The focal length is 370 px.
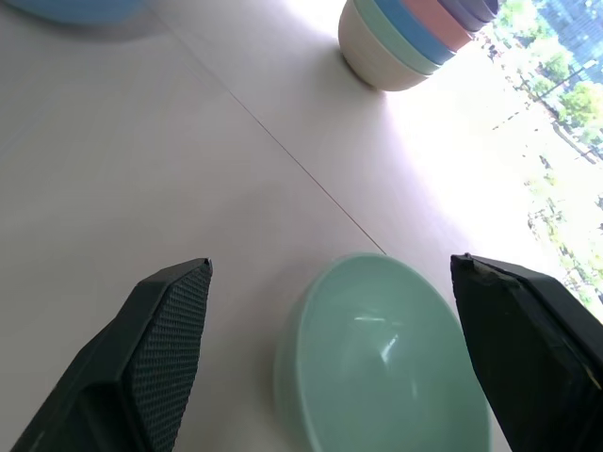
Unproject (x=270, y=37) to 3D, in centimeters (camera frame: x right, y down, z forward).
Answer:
(-2.7, -19.1, 37.0)

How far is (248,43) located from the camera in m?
0.339

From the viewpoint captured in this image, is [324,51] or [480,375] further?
[324,51]

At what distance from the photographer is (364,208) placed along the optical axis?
1.086ft

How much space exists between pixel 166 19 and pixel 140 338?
0.959 feet

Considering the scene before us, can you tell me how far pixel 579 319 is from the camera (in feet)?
0.208

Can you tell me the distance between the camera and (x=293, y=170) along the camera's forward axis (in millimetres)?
294

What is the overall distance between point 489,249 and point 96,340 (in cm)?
47.3

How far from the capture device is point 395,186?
38.4 cm

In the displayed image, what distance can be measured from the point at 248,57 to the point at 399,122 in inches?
8.54

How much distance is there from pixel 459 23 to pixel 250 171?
27.0 centimetres

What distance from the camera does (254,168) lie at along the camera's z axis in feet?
0.880

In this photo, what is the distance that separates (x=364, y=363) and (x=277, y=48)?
0.304 meters

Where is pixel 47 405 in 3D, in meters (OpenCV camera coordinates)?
(-0.039, 0.028, 0.057)

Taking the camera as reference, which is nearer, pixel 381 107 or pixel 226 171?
pixel 226 171

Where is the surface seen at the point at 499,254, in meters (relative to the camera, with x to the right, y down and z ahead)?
(0.254, 0.035, 0.464)

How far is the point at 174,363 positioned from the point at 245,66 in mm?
295

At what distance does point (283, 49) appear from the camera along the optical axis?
1.224 ft

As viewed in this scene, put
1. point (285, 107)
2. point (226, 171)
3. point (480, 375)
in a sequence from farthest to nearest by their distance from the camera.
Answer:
point (285, 107) > point (226, 171) > point (480, 375)

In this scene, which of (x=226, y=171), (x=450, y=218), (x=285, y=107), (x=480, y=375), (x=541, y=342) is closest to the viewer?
(x=541, y=342)

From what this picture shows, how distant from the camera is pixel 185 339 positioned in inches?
3.22

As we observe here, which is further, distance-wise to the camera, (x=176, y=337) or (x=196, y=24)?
(x=196, y=24)

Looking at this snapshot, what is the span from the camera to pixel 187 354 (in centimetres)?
8.3
